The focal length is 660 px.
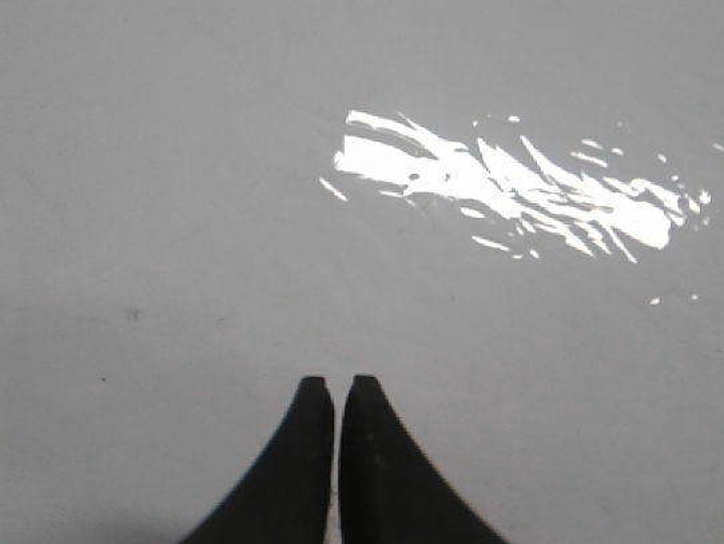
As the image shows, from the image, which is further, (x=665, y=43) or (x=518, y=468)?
(x=665, y=43)

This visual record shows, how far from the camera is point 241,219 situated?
194mm

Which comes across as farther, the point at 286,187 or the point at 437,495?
the point at 286,187

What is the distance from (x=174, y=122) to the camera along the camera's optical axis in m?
0.20

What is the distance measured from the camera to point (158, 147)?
194 millimetres

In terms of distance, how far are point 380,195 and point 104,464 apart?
0.11m

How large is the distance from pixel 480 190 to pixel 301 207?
57 millimetres

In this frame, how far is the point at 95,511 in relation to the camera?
0.17m

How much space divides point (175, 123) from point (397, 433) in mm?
137

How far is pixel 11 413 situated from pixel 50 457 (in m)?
0.01

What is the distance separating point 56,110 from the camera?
19.1 centimetres

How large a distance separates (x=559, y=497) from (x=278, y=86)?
146 mm

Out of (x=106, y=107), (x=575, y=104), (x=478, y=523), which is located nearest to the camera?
(x=478, y=523)

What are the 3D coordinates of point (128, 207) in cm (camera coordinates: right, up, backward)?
(-6.8, 1.9, -18.9)

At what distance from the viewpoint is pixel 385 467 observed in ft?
0.28

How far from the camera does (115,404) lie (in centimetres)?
17.7

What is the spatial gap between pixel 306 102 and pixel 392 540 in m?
0.16

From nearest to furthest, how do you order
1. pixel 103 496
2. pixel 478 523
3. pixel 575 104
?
1. pixel 478 523
2. pixel 103 496
3. pixel 575 104

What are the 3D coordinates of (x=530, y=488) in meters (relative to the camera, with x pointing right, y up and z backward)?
(0.047, -0.060, -0.189)

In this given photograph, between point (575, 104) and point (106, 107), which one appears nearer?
point (106, 107)

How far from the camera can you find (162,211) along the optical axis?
19.1cm

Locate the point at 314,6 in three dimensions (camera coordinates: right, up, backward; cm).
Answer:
(-1.6, 8.7, -21.2)

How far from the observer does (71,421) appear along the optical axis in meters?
0.17
